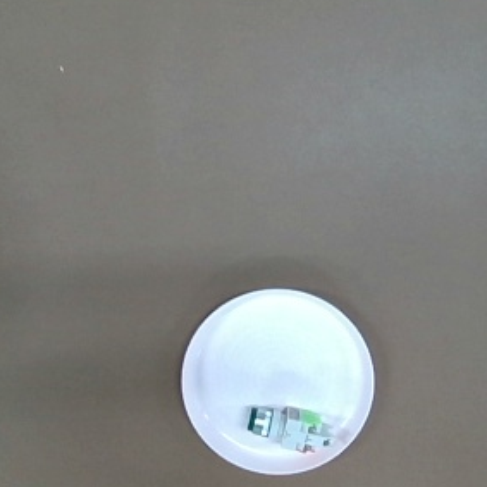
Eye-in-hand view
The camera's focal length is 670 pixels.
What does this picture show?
A white plate with a small white and green object on it sits on a plain brownish-grey surface.
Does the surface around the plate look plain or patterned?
Plain
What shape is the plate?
Round
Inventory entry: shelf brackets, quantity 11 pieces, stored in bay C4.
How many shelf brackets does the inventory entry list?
The entry lists 11 pieces.
For a 10 centimetres opening, is the item at 233,363 narrow enough? (yes/no)
No.
